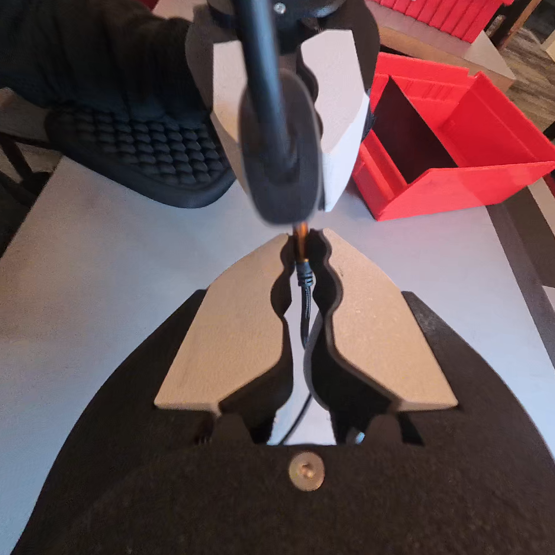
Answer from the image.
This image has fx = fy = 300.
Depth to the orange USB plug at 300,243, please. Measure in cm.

13.0 cm

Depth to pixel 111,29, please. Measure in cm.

26.0 cm

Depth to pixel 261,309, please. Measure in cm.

8.9 cm

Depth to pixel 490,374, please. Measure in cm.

6.6 cm

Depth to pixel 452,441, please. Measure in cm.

5.6 cm

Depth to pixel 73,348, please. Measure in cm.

23.7 cm

